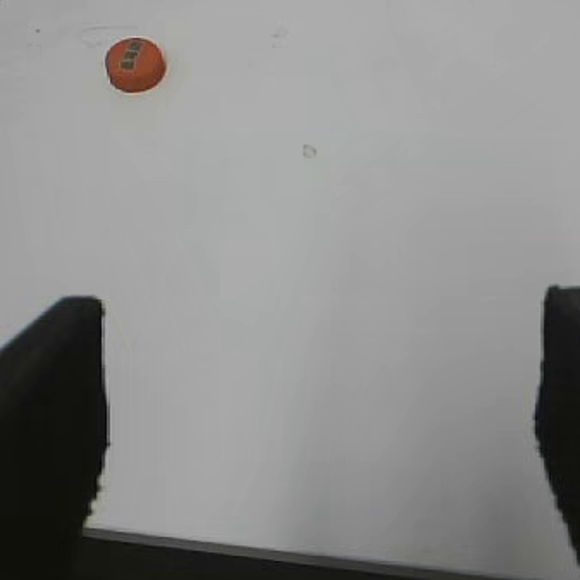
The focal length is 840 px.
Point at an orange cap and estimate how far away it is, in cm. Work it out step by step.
Pixel: (133, 59)
Endpoints: (109, 73), (162, 55)
Size in the image = √((162 − 109)² + (73 − 55)²) = 56 px
Physical size ≈ 2.8 cm
Distance = focal length × physical size / size in the image = 840 × 2.8 / 56 = 42.0 cm
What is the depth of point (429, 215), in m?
0.390
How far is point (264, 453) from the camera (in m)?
0.327
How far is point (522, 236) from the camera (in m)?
0.383
